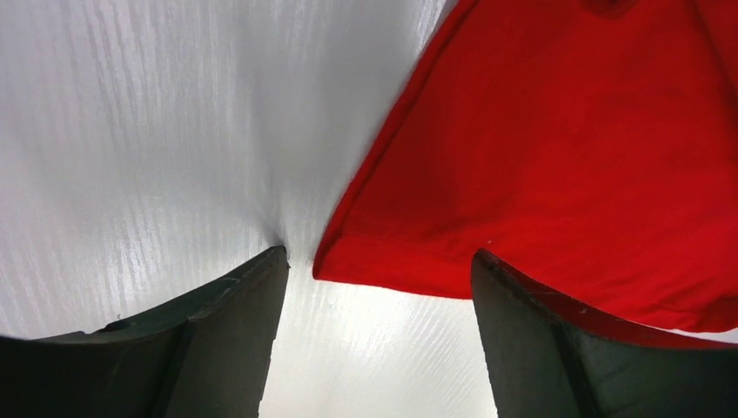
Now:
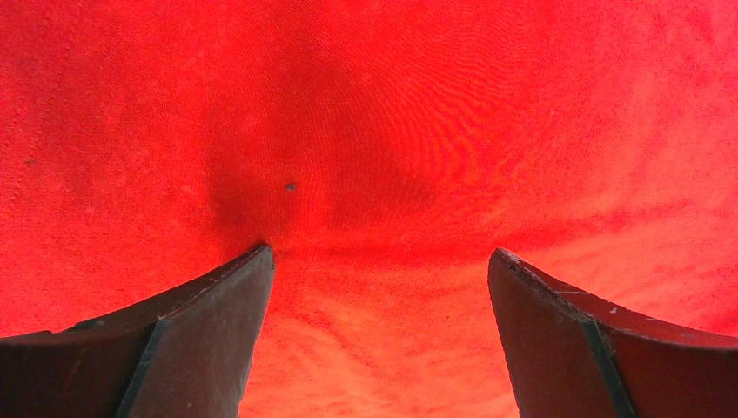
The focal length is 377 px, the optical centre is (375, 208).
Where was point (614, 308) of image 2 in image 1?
on the gripper
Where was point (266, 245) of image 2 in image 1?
moved
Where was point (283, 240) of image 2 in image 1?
moved
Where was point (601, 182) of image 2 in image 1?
out of view
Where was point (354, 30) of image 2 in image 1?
out of view
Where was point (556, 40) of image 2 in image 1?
out of view
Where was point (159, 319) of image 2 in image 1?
on the gripper
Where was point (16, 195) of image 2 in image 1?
out of view
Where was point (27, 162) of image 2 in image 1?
out of view
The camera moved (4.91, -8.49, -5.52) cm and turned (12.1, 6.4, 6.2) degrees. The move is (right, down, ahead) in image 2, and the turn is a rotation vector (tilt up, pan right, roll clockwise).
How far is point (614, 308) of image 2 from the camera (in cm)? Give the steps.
Match in image 1: it moves with the camera, so can't triangulate
Depth by eye ≈ 8.8 cm
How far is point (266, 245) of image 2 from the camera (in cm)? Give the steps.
Match in image 1: it moved, so can't triangulate
Depth by eye ≈ 15.0 cm
